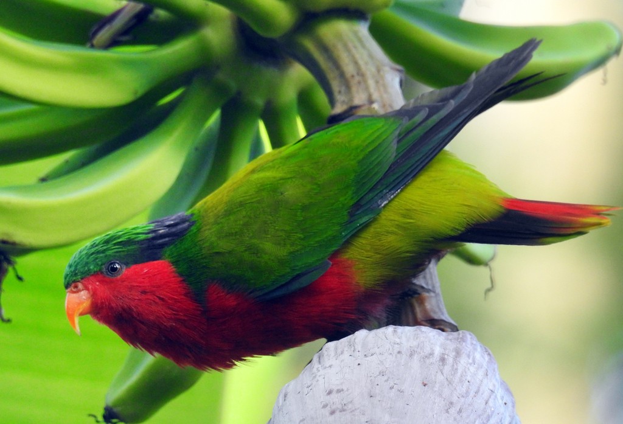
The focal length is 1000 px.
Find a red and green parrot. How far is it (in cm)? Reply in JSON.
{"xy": [314, 234], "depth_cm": 32.7}
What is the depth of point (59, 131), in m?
0.331
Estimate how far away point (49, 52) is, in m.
0.312
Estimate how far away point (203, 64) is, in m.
0.345
